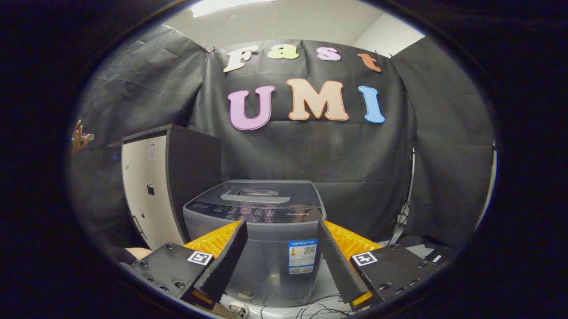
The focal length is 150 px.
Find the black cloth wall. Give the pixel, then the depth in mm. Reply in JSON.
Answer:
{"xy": [355, 146], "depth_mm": 741}

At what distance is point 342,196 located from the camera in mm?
748

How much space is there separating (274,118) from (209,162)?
442 mm

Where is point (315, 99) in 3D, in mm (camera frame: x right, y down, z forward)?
(154, -411, 712)

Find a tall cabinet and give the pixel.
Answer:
(153,186)

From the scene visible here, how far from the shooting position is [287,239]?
266mm

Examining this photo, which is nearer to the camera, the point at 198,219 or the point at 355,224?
the point at 198,219

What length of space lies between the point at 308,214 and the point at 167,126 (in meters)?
0.444

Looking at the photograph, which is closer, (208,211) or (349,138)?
(208,211)

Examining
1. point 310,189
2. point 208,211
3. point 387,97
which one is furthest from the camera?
point 387,97

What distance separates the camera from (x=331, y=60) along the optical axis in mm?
724

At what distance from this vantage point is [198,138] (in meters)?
0.422

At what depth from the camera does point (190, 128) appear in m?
0.780

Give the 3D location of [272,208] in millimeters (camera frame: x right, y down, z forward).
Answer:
(-37, 124, 347)

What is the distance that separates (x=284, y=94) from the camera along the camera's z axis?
0.737 meters

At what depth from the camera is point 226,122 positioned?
0.802 m

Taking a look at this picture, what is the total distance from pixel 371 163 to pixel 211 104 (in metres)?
1.077

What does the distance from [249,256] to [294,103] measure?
0.784 metres

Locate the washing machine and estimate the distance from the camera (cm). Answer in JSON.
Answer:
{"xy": [262, 230], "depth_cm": 26.4}

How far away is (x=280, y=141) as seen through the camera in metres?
0.768
